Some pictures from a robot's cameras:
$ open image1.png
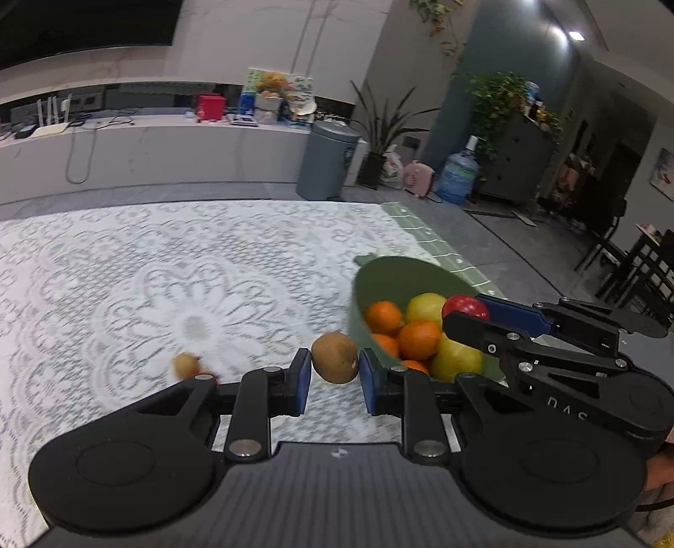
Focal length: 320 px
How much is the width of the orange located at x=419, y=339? around 0.045 meters
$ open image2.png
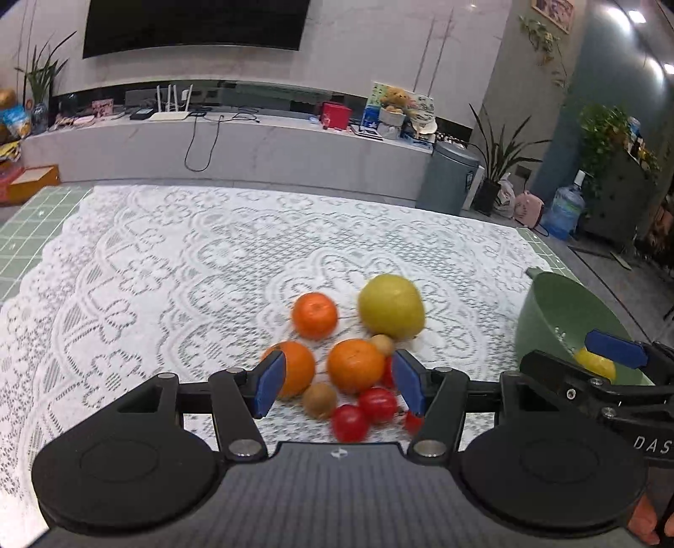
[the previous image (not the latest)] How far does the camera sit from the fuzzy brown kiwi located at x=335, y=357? around 0.149 meters
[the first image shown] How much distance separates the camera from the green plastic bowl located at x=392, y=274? around 0.384 meters
